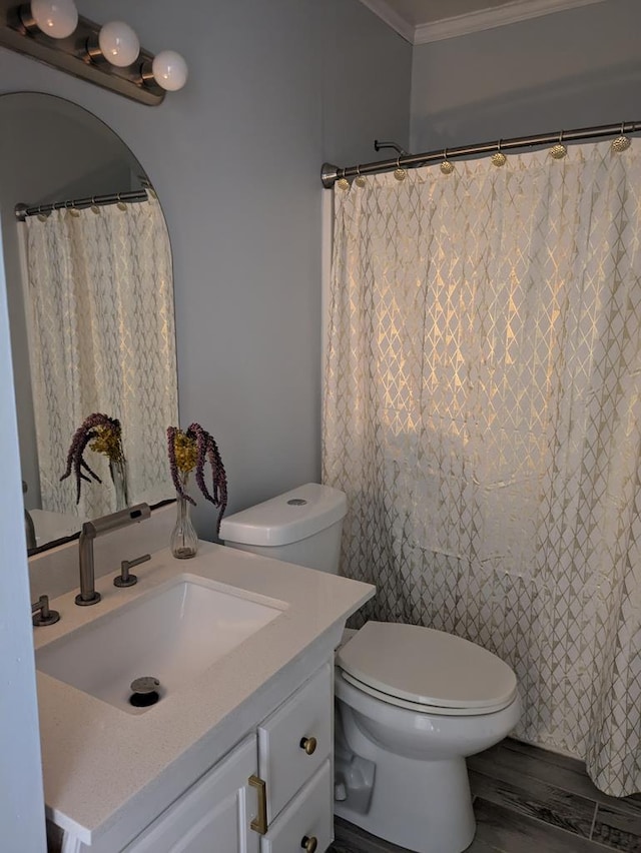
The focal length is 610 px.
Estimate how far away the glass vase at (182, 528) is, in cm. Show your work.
Endpoints: (184, 498), (184, 559)
Actual size: about 15.2 cm
Size in the image = 559 - 498 = 61 px
Depth = focal length * actual size / size in the image = 610 * 15.2 / 61 = 152.0 cm
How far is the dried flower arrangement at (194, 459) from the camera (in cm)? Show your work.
Endpoints: (195, 423), (216, 532)
Actual size: about 26.4 cm
Size in the image = sqrt((216 - 195)^2 + (532 - 423)^2) = 111 px
Depth = focal length * actual size / size in the image = 610 * 26.4 / 111 = 145.1 cm
